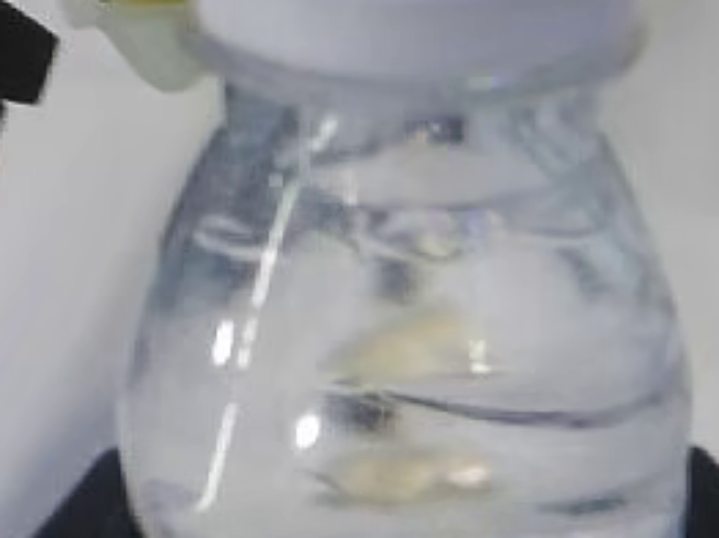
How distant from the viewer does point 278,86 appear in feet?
0.297

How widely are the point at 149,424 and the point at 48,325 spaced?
48.0 centimetres

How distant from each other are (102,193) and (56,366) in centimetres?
7.5

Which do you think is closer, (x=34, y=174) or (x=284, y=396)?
(x=284, y=396)

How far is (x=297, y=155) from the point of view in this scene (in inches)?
3.61

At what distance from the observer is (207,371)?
93 mm

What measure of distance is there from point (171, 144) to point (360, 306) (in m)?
0.470

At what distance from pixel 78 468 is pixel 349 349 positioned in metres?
0.448

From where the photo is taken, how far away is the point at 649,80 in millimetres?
430

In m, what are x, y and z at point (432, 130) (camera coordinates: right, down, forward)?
(0.005, -0.009, 0.090)

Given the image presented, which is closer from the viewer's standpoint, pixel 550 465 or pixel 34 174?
pixel 550 465

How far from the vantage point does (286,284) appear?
92 mm

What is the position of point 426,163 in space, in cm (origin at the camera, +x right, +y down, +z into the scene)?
(0.5, -0.7, 9.1)

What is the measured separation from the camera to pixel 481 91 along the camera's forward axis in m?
0.089

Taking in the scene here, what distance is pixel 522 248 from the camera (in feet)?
0.301

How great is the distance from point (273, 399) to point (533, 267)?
0.065ft

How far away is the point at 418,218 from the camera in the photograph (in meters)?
0.092

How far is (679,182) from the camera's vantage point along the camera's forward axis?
413 millimetres

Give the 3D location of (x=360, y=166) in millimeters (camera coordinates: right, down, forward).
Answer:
(0, -7, 91)
